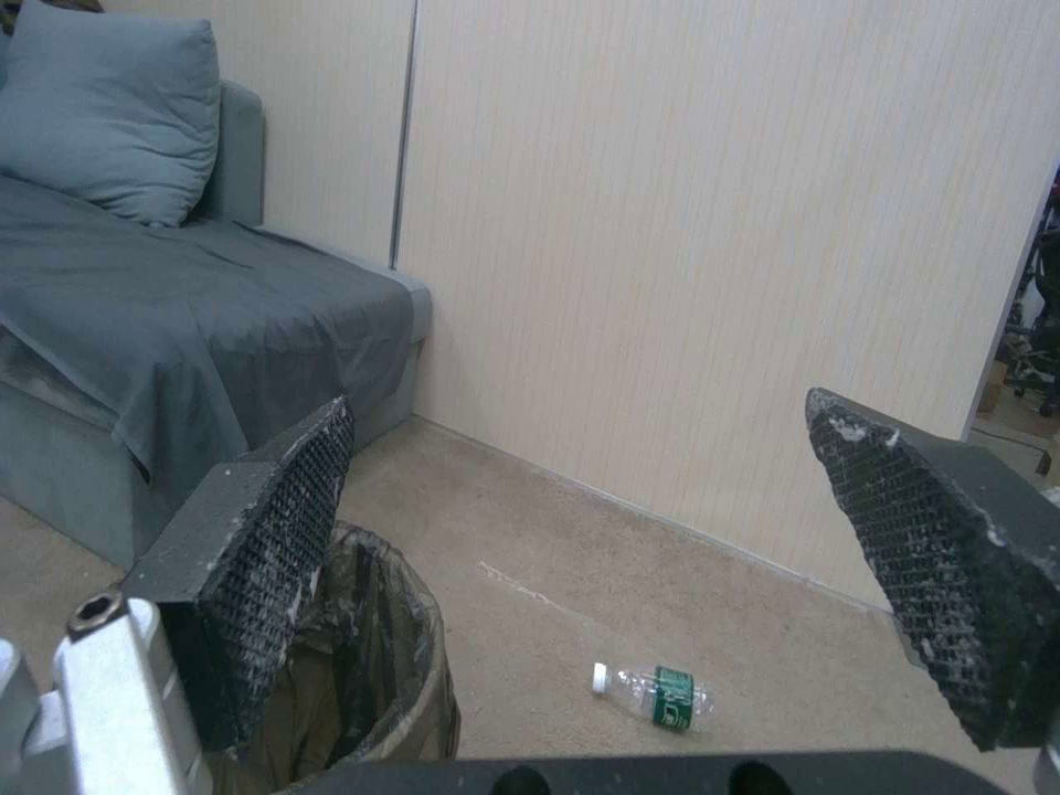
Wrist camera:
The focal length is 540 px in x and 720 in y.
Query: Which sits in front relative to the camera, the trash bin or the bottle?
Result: The trash bin
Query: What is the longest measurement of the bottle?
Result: 19.1 cm
